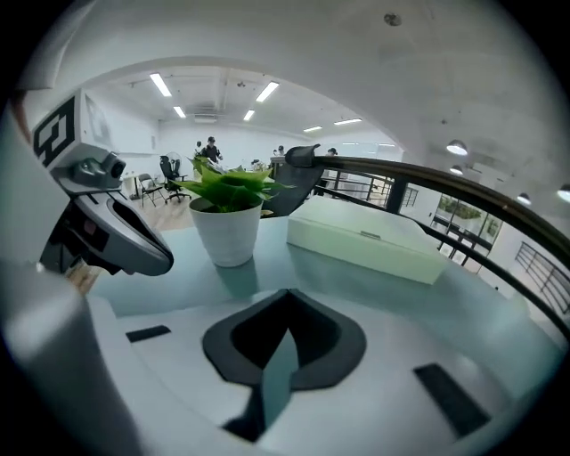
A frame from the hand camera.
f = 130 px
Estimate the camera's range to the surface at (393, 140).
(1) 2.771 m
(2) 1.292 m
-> 1
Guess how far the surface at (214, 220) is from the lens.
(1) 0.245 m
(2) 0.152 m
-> 2
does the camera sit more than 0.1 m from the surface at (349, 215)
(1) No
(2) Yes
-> 2
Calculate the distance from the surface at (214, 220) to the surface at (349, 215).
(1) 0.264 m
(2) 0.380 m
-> 1
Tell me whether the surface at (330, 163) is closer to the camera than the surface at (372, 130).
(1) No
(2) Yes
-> 2
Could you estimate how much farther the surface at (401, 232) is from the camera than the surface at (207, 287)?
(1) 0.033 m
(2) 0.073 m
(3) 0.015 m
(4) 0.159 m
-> 2
